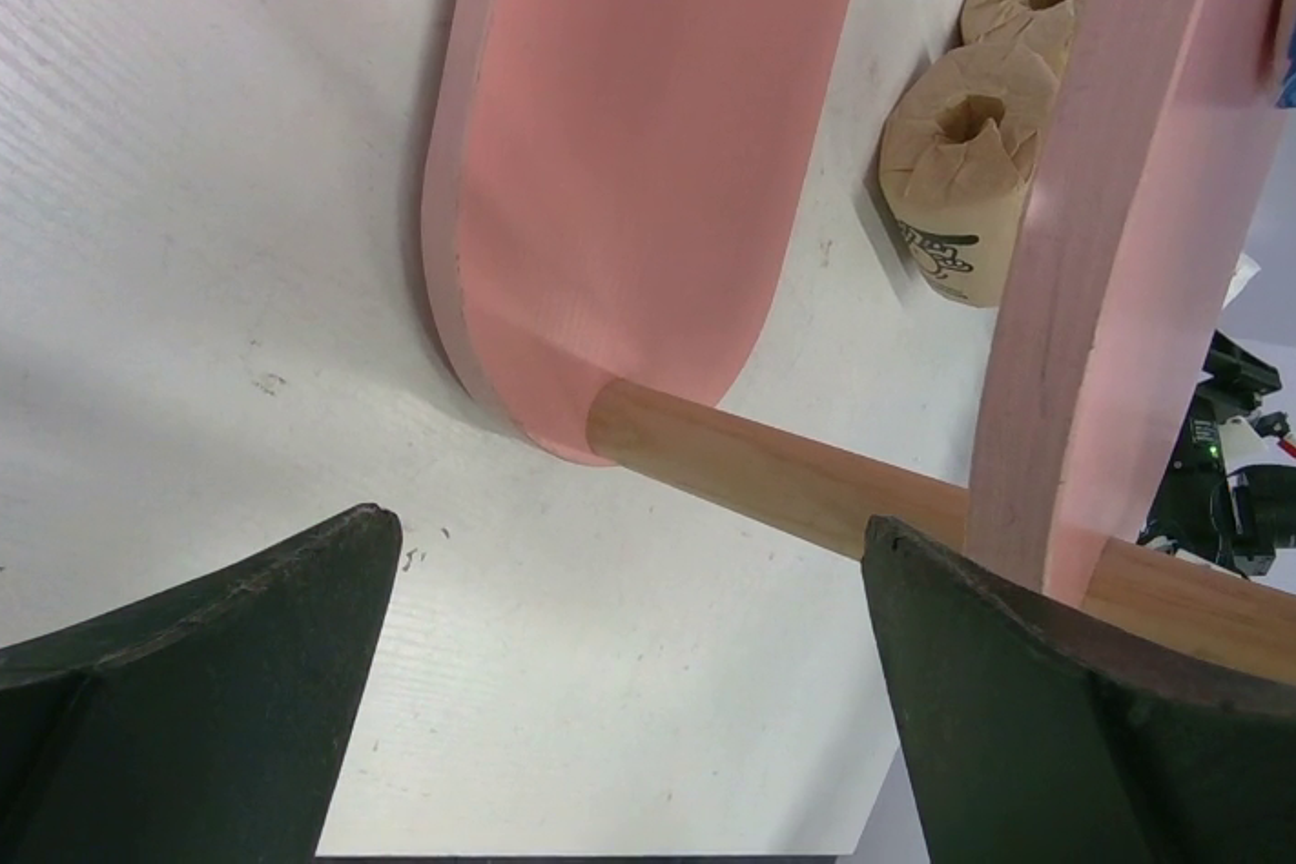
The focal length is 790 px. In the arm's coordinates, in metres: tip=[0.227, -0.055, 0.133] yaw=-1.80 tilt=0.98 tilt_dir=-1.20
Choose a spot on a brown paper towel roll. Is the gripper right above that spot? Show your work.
Brown paper towel roll: pixel (972, 115)
Going straight down, the gripper lands at: (291, 382)
Offset right in the image ~ 0.373 m
Offset up in the image ~ 0.071 m
Image right, in the arm's axes = (cos(yaw), sin(yaw)) = (cos(-1.80), sin(-1.80)) = (-0.227, -0.974)
Image up, in the arm's axes = (-sin(yaw), cos(yaw)) = (0.974, -0.227)
Move = offset right * image right + offset up * image up = 0.373 * (-0.227, -0.974) + 0.071 * (0.974, -0.227) = (-0.016, -0.379) m
Goal = tip + move = (0.227, -0.055) + (-0.016, -0.379) = (0.211, -0.434) m
Distance to move = sqrt((-0.016)**2 + (-0.379)**2) = 0.379 m
Lined up (within 0.02 m)? 0.379 >= 0.02, so no
